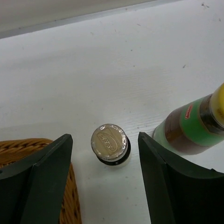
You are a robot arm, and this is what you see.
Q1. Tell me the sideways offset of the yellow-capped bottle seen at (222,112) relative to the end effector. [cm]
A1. right: 7.0 cm

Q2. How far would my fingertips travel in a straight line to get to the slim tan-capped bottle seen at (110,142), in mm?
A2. 12 mm

